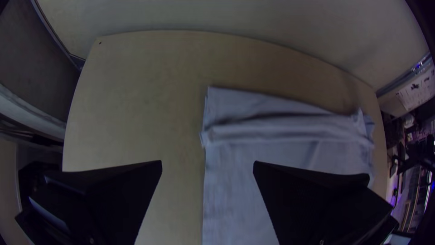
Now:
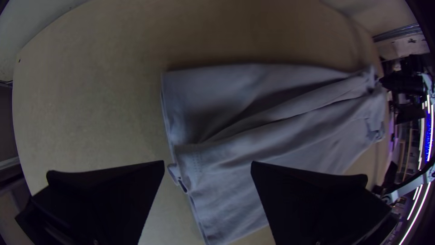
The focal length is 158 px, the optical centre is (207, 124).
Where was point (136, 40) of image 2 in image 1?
[196, 66]
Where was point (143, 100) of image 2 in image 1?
[194, 98]
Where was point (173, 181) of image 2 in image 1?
[199, 148]
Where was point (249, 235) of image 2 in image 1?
[241, 219]
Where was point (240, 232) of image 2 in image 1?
[234, 212]
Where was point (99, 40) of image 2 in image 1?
[173, 58]
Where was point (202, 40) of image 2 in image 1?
[233, 76]
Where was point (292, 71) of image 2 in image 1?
[285, 104]
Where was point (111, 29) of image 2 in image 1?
[182, 55]
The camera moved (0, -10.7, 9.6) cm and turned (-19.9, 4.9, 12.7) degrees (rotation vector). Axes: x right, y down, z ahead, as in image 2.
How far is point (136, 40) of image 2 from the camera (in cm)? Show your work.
In image 1: (196, 66)
Lens distortion: too large to triangulate
Depth by eye ≈ 15.1 cm
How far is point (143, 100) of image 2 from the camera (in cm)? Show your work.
In image 1: (194, 98)
Lens distortion: too large to triangulate
Depth by eye ≈ 15.7 cm
